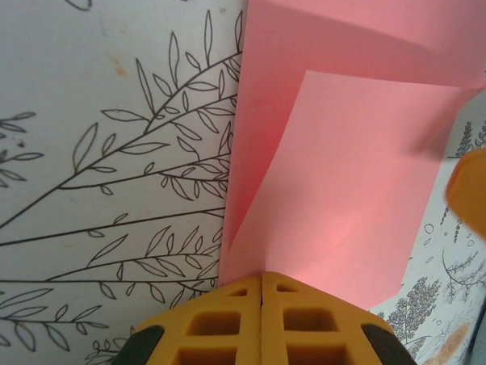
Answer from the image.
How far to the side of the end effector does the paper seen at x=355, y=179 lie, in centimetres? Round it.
right 3 centimetres
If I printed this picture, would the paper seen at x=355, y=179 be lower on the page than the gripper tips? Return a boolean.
false
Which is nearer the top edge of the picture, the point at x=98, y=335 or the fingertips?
the fingertips
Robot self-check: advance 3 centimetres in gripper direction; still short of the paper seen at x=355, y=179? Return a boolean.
false
